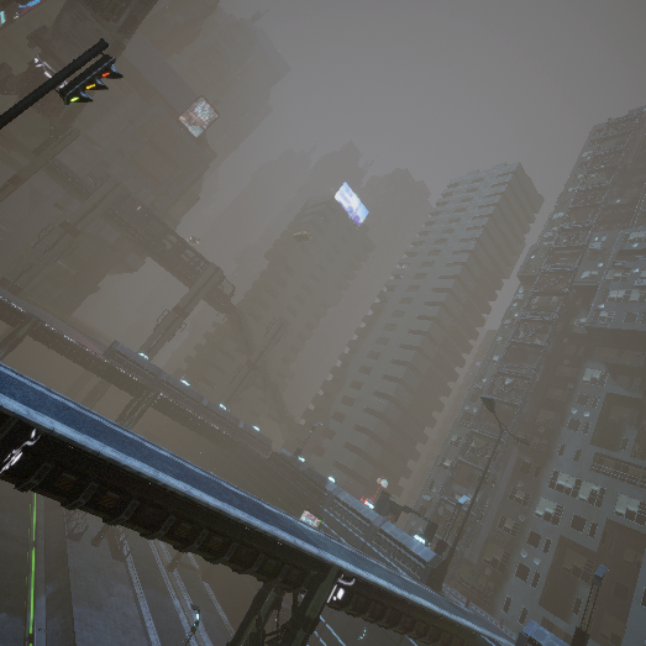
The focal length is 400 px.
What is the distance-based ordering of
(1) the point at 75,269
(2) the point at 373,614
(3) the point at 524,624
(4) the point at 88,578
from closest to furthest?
1. (2) the point at 373,614
2. (4) the point at 88,578
3. (3) the point at 524,624
4. (1) the point at 75,269

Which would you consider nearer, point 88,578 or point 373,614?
point 373,614

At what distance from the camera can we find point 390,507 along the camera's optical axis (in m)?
35.8

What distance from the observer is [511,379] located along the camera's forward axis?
157 feet

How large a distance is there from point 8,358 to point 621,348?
101173 mm

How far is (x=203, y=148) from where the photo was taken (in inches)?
2887

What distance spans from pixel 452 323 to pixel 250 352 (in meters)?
34.7

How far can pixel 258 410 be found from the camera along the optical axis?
80492mm

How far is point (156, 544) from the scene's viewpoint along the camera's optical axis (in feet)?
139

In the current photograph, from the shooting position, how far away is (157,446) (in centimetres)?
1650

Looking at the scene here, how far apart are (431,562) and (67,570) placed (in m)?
25.8

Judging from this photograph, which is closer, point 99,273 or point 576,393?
point 576,393

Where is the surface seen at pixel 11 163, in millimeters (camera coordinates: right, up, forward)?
(-45285, 23463, 59728)

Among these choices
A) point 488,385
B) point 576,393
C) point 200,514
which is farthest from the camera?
point 488,385

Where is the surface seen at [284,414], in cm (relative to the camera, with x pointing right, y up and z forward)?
(-647, -1592, 7101)

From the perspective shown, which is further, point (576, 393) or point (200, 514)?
point (576, 393)

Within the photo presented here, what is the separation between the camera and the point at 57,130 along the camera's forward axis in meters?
44.0

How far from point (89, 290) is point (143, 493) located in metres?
62.7

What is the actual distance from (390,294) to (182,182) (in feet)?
141

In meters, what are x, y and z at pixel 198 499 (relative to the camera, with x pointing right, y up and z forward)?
(-3.77, -5.39, 12.69)

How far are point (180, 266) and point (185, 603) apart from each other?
4044 cm

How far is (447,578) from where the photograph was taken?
3728 cm

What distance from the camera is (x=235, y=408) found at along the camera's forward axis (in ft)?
255
